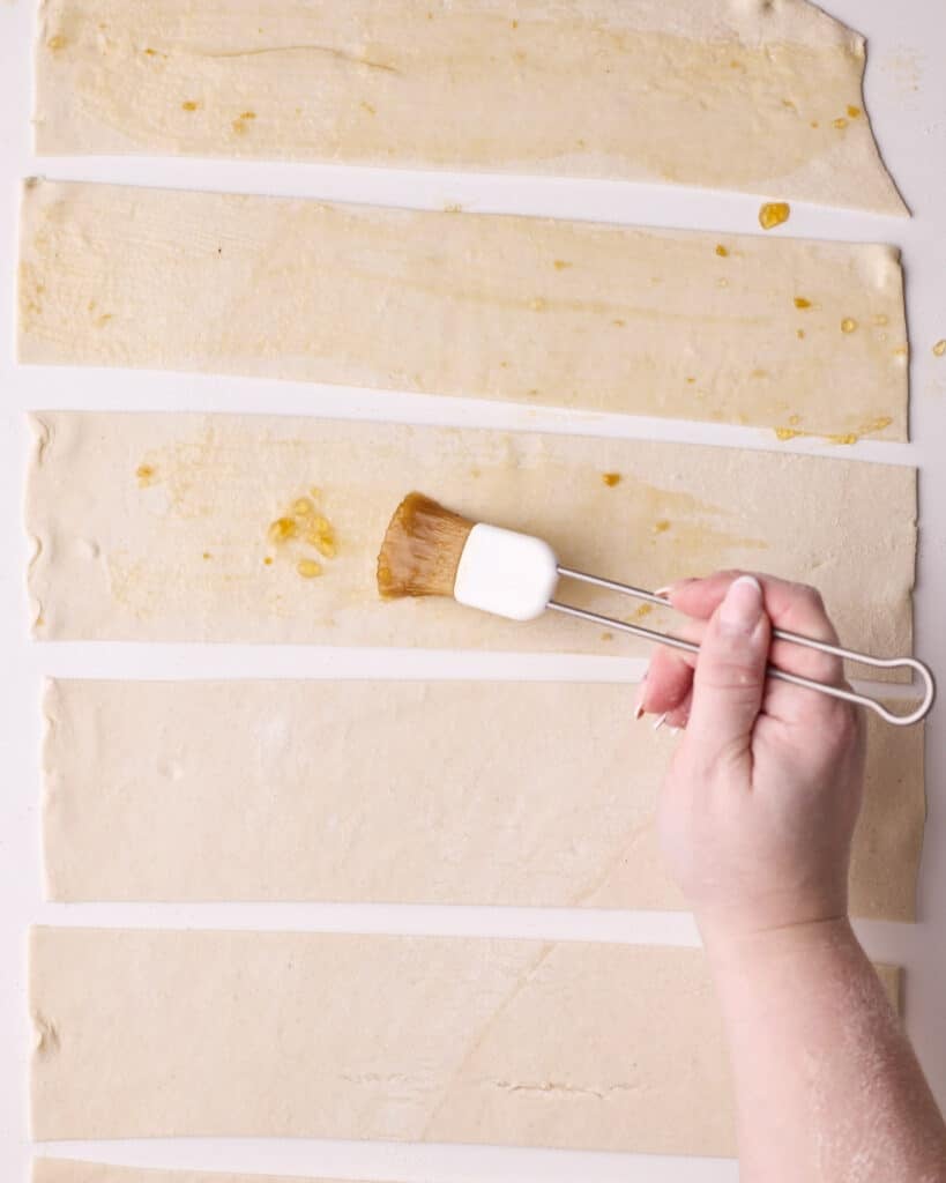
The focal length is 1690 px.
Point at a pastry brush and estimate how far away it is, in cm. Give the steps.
Position in the image: (538, 574)
Endpoints: (387, 536), (931, 701)
Size in the image = √((931 − 387)² + (701 − 536)²) = 568 px
Physical size ≈ 19.7 cm
Distance from the camera = focal length × physical size / size in the image = 1690 × 19.7 / 568 = 58.6 cm
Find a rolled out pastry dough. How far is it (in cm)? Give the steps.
Position in the image: (474, 309)
Endpoints: (27, 266), (906, 344)
Size in the image = √((906 − 27)² + (344 − 266)²) = 882 px
Physical size ≈ 32.4 cm
Distance from the camera = focal length × physical size / size in the image = 1690 × 32.4 / 882 = 62.1 cm
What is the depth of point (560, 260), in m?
0.621
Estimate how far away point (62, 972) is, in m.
0.608
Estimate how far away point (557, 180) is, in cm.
62.8
